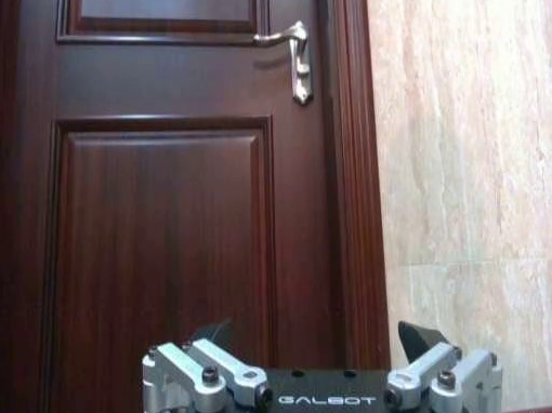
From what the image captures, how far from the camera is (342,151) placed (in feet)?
2.21

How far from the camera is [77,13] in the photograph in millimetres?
793

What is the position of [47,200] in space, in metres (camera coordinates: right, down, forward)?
(-0.454, -0.008, 0.733)

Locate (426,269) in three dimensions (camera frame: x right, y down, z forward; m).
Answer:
(0.286, 0.090, 0.647)

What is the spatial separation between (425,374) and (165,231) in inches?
26.06

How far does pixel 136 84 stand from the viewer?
2.551 ft

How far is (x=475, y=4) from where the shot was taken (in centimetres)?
73.8

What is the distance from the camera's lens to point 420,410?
0.13 metres

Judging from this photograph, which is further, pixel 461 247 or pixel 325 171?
pixel 325 171

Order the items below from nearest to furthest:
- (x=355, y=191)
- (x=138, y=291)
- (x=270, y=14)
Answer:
(x=355, y=191) → (x=138, y=291) → (x=270, y=14)

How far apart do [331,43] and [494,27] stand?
35.5cm

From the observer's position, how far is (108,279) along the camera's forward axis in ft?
2.36

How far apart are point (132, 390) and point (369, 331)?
46.2 centimetres

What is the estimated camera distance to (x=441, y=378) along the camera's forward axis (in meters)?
0.13

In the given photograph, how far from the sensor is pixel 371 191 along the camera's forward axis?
2.122ft

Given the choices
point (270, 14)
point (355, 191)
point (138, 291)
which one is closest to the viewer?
point (355, 191)

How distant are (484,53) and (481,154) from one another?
170mm

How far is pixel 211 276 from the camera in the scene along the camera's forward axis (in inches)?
28.69

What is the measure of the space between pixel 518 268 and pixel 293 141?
49.1 cm

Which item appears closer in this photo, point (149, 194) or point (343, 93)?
point (343, 93)

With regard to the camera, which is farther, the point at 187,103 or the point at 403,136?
the point at 187,103

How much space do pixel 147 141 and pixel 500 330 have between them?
75.6cm

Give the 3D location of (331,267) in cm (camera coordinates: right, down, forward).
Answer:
(11.6, 9.4, 71.4)
